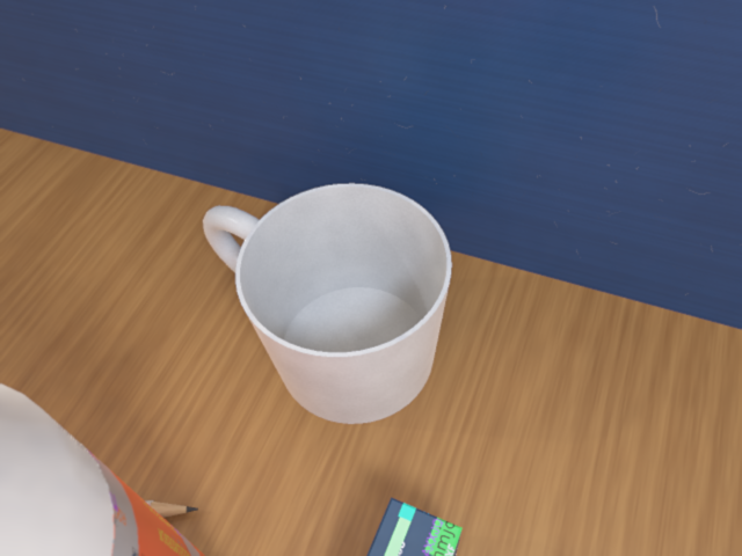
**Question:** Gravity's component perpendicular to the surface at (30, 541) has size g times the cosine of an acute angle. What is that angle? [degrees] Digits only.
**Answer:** 65

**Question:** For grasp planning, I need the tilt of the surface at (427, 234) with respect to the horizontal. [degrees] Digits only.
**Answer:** 86

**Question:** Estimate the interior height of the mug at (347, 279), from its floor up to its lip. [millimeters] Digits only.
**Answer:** 63

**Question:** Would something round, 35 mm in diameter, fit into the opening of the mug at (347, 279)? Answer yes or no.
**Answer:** Yes

